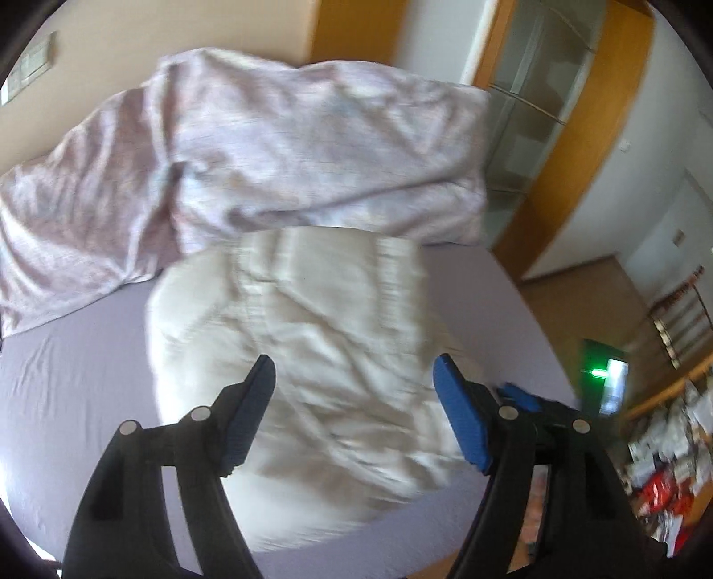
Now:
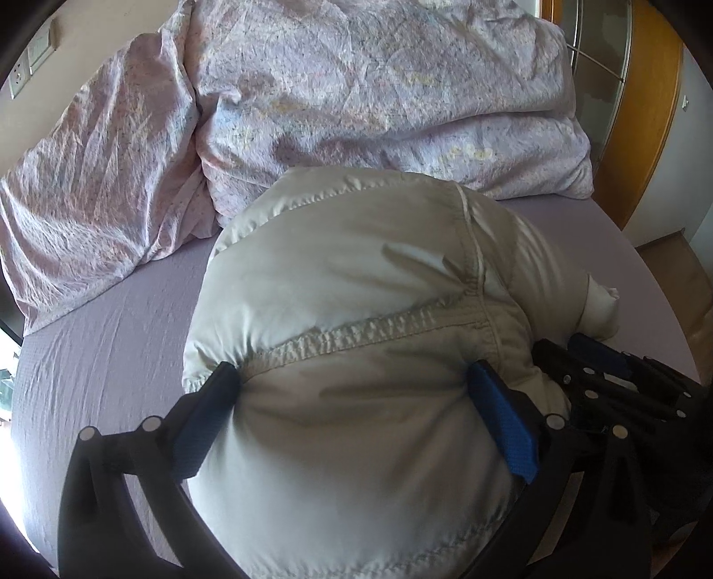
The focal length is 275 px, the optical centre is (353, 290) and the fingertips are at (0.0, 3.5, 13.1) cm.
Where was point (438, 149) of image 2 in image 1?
[343, 214]
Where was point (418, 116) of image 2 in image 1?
[327, 195]
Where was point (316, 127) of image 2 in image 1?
[257, 202]
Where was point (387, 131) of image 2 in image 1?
[305, 205]
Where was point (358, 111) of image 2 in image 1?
[286, 191]
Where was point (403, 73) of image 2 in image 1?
[320, 164]
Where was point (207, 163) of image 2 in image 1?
[175, 218]
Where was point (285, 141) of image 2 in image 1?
[235, 210]
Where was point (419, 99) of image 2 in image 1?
[329, 183]
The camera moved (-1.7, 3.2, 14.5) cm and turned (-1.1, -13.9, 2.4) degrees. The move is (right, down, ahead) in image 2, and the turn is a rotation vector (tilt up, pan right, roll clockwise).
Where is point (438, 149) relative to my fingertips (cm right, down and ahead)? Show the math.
Same point in image 1: (343, 214)
Lens distortion: too large to triangulate
Estimated depth ≈ 27.5 cm
Right of the camera ≈ 9.7 cm
Down from the camera ≈ -16.1 cm
Offset = (right, down, depth) - fingertips = (9.7, -16.1, 27.5) - (0.0, 3.5, 13.1) = (9.7, -19.6, 14.4) cm
Would closing now pinch that exact spot? no
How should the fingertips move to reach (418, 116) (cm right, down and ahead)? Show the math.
Same point in image 1: (327, 195)
Lens distortion: too large to triangulate
Estimated depth ≈ 23.4 cm
Right of the camera ≈ 6.6 cm
Down from the camera ≈ -17.8 cm
Offset = (right, down, depth) - fingertips = (6.6, -17.8, 23.4) - (0.0, 3.5, 13.1) = (6.6, -21.3, 10.3) cm
Would closing now pinch that exact spot? no
